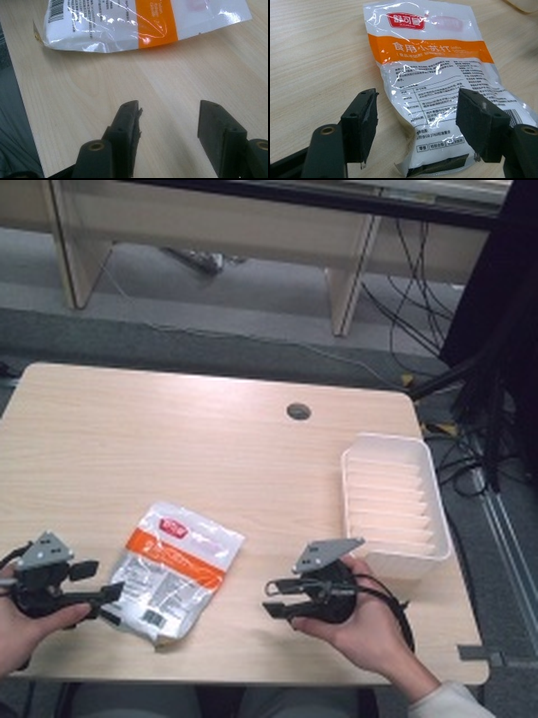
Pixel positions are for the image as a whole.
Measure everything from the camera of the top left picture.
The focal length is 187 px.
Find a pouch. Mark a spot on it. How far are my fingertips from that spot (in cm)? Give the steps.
Where the fingertips would meet: pixel (166, 113), depth ≈ 11.2 cm
Pouch: pixel (142, 16), depth ≈ 17.7 cm
Ahead = object depth − fingertip depth = 17.7 − 11.2 = 6.5 cm
Right of the fingertips ≈ -1.8 cm
Down from the fingertips ≈ -8.9 cm
Total distance = √(ahead² + right² + down²) = √(6.5² + (-1.8)² + (-8.9)²) = 11.2 cm
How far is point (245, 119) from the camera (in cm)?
14.3
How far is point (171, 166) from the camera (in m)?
0.136
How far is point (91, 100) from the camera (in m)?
0.168
